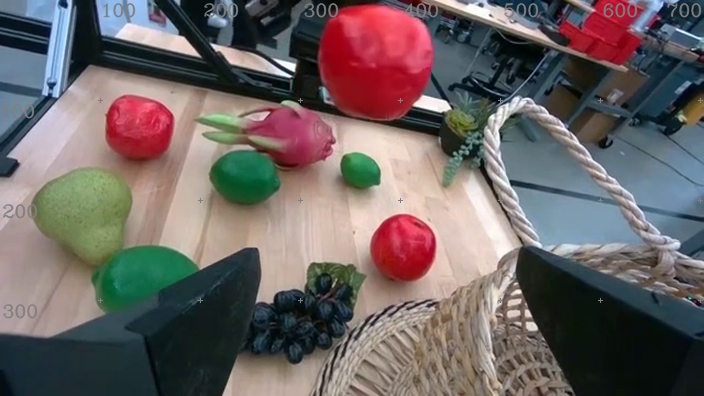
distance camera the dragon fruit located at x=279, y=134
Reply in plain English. 48.4 centimetres or so.
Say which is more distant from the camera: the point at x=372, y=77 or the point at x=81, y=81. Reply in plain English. The point at x=81, y=81 is the farther one.
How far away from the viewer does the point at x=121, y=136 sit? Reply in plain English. Somewhere near 41.7 centimetres.
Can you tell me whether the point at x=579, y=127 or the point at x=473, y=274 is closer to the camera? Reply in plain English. Pretty sure it's the point at x=473, y=274.
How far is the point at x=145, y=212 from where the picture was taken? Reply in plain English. 40.9 centimetres from the camera.
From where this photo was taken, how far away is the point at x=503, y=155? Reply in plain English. Its depth is about 259.2 centimetres.
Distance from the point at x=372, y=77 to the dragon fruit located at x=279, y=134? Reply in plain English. 28.4 centimetres
